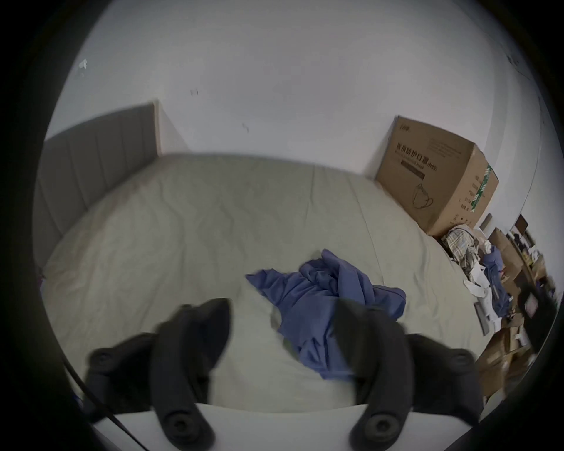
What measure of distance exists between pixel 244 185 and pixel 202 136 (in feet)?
1.912

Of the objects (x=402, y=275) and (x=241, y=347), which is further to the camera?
(x=402, y=275)

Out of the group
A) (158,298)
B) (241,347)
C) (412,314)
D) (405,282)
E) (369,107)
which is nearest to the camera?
(241,347)

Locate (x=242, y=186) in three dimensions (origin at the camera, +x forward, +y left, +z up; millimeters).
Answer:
(594, 147, 149)

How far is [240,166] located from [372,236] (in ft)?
2.102

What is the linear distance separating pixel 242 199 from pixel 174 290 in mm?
346

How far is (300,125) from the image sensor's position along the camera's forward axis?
84.5 centimetres

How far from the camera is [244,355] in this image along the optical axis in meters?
0.200

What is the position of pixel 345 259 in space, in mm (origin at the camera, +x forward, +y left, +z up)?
(394, -157, -84)

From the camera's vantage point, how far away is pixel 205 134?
2.759 ft

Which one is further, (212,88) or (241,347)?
(212,88)

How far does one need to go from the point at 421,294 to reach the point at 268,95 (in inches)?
42.93

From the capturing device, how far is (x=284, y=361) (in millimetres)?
203

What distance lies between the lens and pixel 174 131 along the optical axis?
0.796 metres

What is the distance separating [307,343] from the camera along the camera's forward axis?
0.186 metres

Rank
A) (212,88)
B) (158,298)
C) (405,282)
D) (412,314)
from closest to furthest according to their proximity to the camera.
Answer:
(158,298), (412,314), (405,282), (212,88)

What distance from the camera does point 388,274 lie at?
1.227 feet

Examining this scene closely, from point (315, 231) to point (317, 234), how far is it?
0.012 meters

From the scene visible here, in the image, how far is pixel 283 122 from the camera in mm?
834

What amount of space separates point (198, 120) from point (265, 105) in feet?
1.344

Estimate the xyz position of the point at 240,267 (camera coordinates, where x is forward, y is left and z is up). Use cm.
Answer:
(32.7, 8.6, -8.4)

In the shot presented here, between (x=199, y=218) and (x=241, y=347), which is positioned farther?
(x=199, y=218)

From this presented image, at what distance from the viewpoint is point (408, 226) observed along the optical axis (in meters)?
0.602
